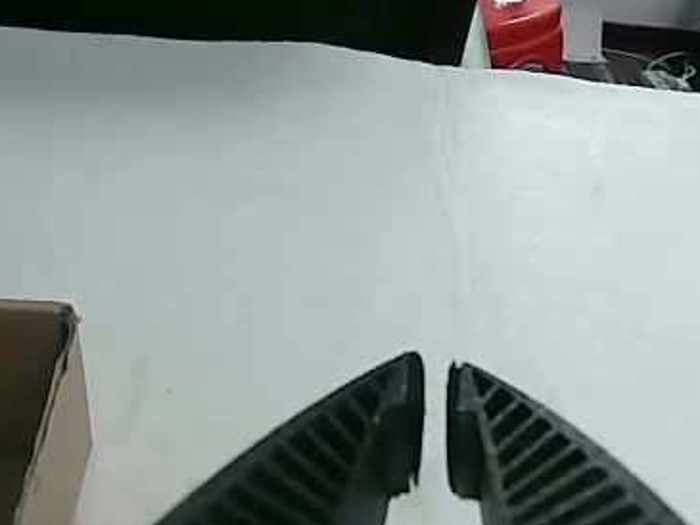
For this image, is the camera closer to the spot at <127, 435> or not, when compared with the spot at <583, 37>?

yes

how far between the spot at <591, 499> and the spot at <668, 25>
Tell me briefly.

They're about 223.2 centimeters apart.

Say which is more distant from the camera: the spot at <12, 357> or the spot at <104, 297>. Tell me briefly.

the spot at <104, 297>

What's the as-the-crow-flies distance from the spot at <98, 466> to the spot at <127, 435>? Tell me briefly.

Somewhere around 1.2 centimeters.

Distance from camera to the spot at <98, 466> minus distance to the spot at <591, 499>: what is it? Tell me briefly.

I'd say 15.1 centimeters.

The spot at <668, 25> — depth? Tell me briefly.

Estimated at 209.6 centimeters.

